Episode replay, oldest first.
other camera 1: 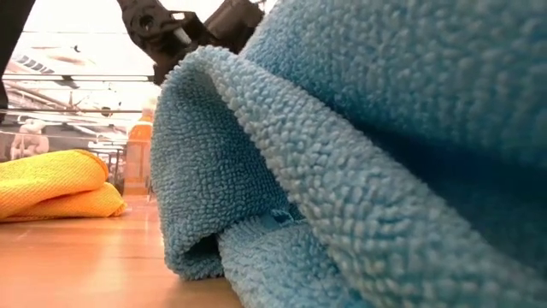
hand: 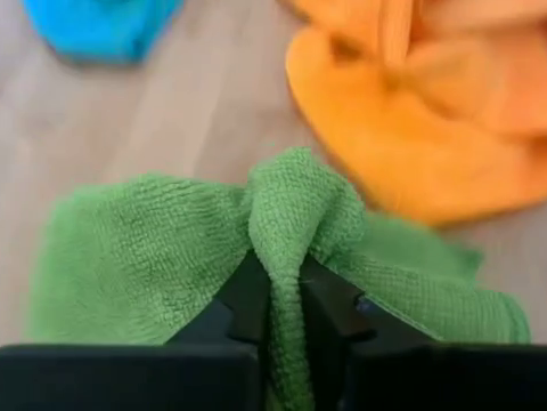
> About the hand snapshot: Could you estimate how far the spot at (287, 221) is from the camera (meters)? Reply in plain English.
The spot at (287, 221) sits 0.103 metres from the camera.
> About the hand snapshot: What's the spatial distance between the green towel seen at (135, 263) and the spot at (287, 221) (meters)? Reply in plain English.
Measured in 3D, the distance from the green towel seen at (135, 263) to the spot at (287, 221) is 0.060 metres.
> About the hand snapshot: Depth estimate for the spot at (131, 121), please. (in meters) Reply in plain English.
Along the camera's viewing axis, the spot at (131, 121) is 0.214 metres out.
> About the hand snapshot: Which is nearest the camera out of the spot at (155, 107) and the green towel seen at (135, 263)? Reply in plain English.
Of the spot at (155, 107) and the green towel seen at (135, 263), the shallower in depth is the green towel seen at (135, 263).
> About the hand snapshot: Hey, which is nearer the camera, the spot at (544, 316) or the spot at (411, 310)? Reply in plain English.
Of the spot at (544, 316) and the spot at (411, 310), the one in front from the camera's view is the spot at (411, 310).
